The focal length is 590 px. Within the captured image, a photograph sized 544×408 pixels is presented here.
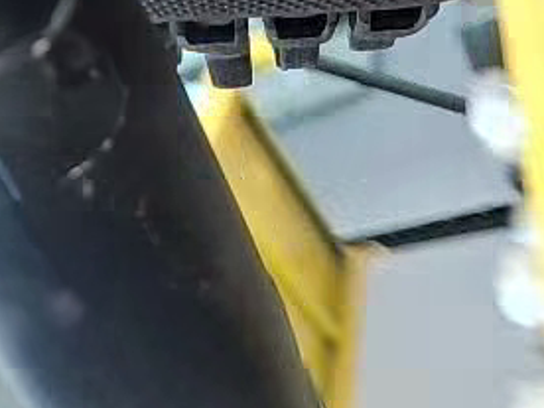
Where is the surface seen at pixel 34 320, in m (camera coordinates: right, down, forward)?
(-0.026, 0.013, 0.062)

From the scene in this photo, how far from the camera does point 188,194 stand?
0.220 ft

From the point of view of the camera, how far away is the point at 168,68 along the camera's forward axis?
0.213ft

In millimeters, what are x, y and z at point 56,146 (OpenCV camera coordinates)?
(-20, -5, 54)

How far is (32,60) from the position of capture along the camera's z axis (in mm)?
51

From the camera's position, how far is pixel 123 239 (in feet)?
0.20

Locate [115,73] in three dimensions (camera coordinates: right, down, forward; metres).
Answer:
(-0.015, -0.012, 0.057)

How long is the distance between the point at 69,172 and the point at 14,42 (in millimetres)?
12

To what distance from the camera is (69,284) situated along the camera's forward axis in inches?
2.38

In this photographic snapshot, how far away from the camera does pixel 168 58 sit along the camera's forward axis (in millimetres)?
65

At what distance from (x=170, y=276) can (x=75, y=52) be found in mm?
27

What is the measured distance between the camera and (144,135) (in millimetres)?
61

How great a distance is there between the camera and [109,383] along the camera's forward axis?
0.230 ft

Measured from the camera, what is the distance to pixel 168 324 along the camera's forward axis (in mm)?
69
